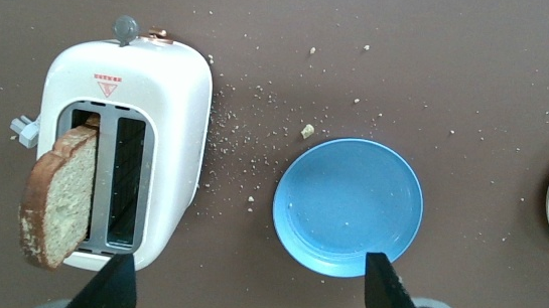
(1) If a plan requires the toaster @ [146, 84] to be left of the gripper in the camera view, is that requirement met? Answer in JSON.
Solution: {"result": "yes"}
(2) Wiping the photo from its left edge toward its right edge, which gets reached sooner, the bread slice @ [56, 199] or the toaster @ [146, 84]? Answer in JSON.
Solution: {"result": "the bread slice"}
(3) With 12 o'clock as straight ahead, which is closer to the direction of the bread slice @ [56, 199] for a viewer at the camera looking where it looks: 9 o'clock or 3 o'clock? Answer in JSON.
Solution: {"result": "9 o'clock"}
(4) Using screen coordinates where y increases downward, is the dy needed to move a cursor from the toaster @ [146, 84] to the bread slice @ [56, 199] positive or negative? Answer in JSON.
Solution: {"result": "positive"}
